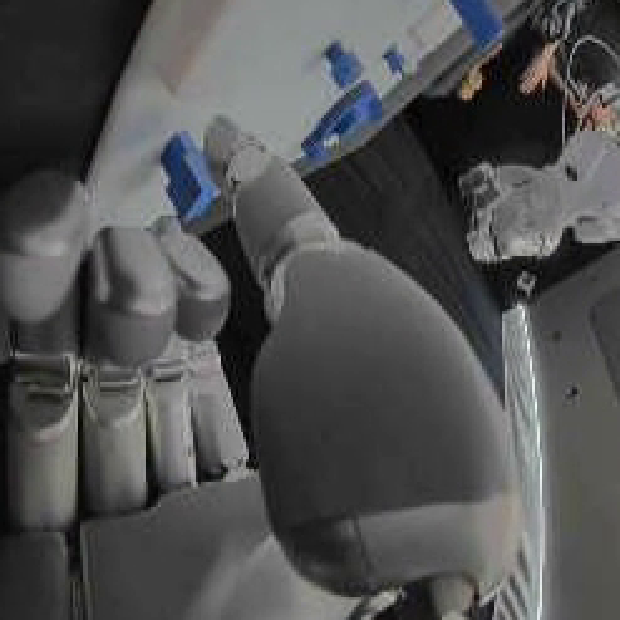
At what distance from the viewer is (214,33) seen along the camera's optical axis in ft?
0.230

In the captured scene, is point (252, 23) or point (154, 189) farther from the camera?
point (154, 189)

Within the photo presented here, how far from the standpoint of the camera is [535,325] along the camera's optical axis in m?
2.651

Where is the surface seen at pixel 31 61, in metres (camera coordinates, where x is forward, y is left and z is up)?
(0.053, 0.064, 0.047)

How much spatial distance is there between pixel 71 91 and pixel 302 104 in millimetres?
155

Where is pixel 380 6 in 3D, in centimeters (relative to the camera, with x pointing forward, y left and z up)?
(12.1, -3.4, 10.2)

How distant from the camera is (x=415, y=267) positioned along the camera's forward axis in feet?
5.670

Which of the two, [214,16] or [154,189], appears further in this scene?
[154,189]

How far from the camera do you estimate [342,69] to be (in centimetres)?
12.2

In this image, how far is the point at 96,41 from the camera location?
0.065 m

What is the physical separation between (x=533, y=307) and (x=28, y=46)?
3.533 metres

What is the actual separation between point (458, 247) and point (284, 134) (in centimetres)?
260.2

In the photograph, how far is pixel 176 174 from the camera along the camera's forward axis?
0.406 feet

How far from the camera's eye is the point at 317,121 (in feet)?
0.873

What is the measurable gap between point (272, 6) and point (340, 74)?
5.3cm

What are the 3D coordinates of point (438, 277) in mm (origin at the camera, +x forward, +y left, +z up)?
(1957, -765, 147)

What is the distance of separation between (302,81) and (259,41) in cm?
5.2

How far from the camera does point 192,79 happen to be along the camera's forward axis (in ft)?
0.258

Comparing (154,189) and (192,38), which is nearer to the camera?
(192,38)

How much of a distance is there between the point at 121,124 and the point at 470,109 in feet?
10.974

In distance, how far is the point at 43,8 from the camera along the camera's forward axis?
0.045 metres
